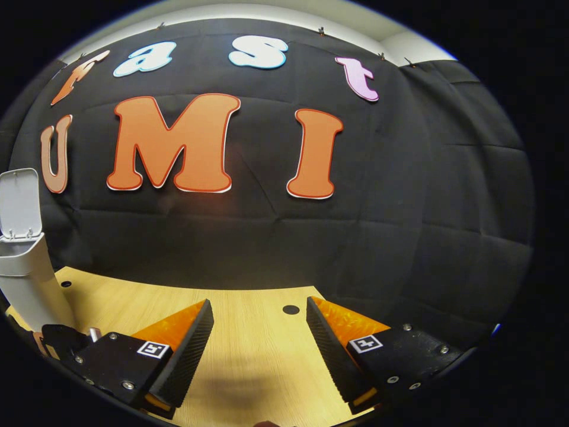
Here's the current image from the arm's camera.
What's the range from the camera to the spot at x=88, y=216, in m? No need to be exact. 0.33
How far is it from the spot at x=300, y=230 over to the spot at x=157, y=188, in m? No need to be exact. 0.41
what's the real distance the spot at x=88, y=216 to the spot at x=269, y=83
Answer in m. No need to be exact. 0.71
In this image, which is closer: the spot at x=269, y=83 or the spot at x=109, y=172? spot at x=109, y=172
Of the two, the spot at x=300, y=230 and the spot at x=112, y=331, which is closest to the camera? spot at x=112, y=331
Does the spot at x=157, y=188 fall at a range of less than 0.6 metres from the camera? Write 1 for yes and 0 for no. 1
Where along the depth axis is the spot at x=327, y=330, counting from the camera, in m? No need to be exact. 0.09
